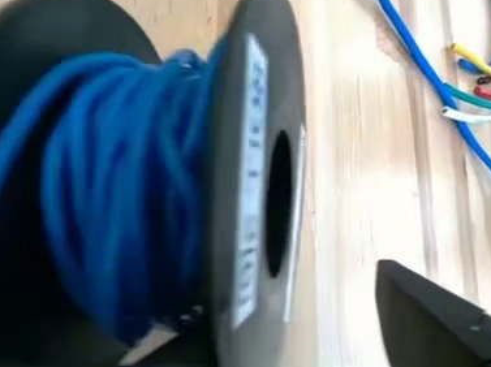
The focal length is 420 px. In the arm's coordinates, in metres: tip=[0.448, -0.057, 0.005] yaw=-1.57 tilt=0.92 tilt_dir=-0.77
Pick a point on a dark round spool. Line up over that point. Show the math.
Dark round spool: at (48, 34)
Going straight down, the gripper lands at: (282, 284)
Offset right in the picture ≈ -0.070 m
Offset up in the picture ≈ 0.049 m
Picture right, in the arm's axes = (cos(yaw), sin(yaw)) = (cos(-1.57), sin(-1.57)) = (0.001, -1.000)
Picture up, in the arm's axes = (-sin(yaw), cos(yaw)) = (1.000, 0.001)
Move = offset right × picture right + offset up × picture up = -0.070 × (0.001, -1.000) + 0.049 × (1.000, 0.001) = (0.049, 0.070) m
Goal = tip + move = (0.448, -0.057) + (0.049, 0.070) = (0.497, 0.013) m
Length of the move = √(0.049² + 0.070²) = 0.085 m
Already lined up (within 0.02 m)? 0.085 ≥ 0.02, so no
